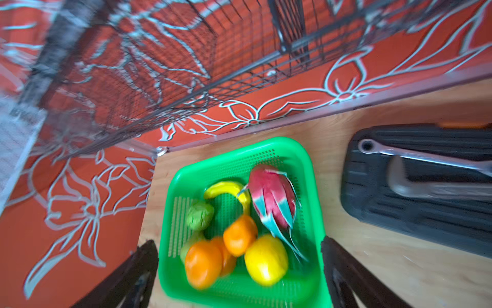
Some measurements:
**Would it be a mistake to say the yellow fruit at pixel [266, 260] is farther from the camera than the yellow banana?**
yes

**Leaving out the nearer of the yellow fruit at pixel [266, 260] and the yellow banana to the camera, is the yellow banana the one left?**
yes

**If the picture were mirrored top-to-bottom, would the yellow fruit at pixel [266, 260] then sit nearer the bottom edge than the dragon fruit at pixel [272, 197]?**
no

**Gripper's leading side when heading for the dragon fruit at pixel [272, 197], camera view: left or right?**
right

